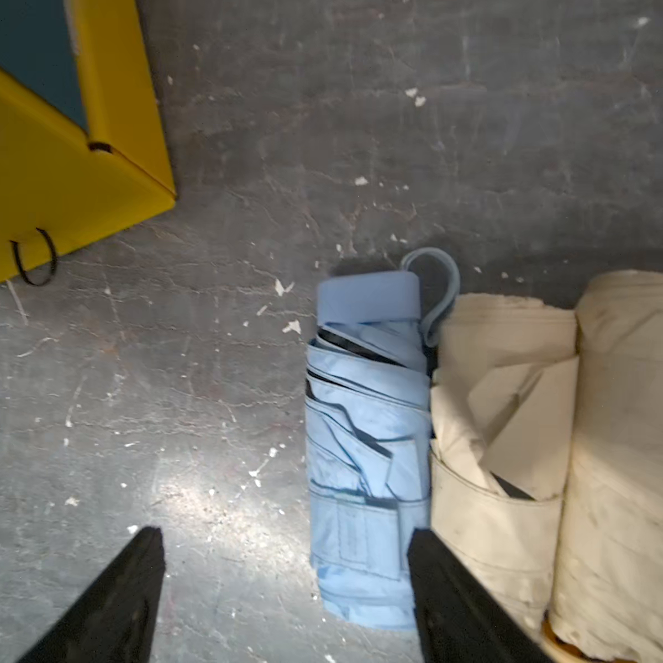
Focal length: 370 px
Estimate depth: the light blue umbrella seen at column 367, row 364. Give it in inches.
7.2 inches
Estimate how far the light blue umbrella seen at column 367, row 364 sits to the left or right of the gripper tips. Give it in inches.
1.2 inches to the right
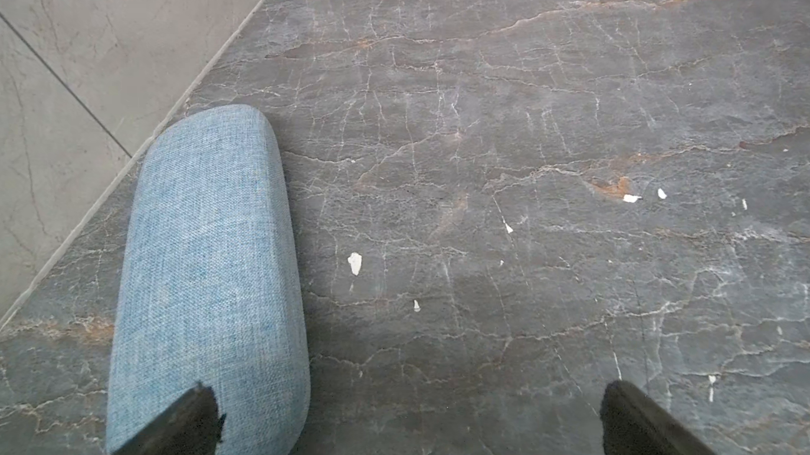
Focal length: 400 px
Estimate depth: the light blue fabric case seen at column 212, row 313. Give it in inches.
5.3 inches
Estimate how far the light blue fabric case seen at column 212, row 313 sits to the left or right of the gripper tips. Give it in inches.
2.7 inches to the left
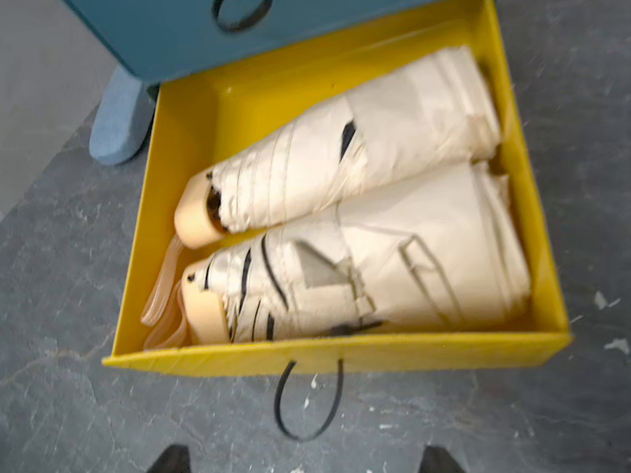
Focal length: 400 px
Estimate depth: the yellow plastic drawer seen at column 220, row 108. Give it in inches.
11.4 inches
Estimate how far the yellow plastic drawer seen at column 220, row 108 sits to the left or right of the gripper tips. Give it in inches.
2.8 inches to the left
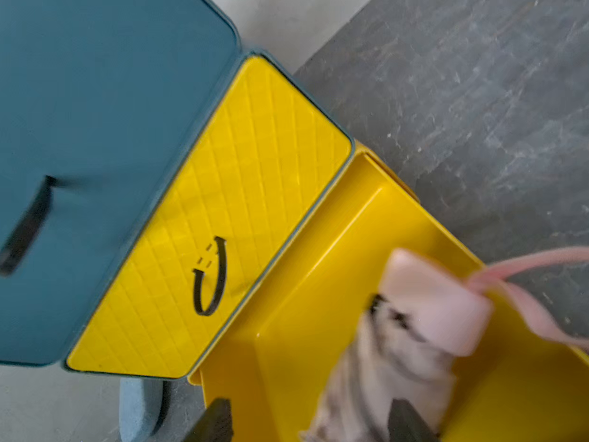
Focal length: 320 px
Estimate depth: the black strap handle seen at column 208, row 311. Give it in inches.
6.8 inches
Estimate how far the black strap handle seen at column 208, row 311 sits to the left or right of the gripper tips. Give it in inches.
2.5 inches to the left
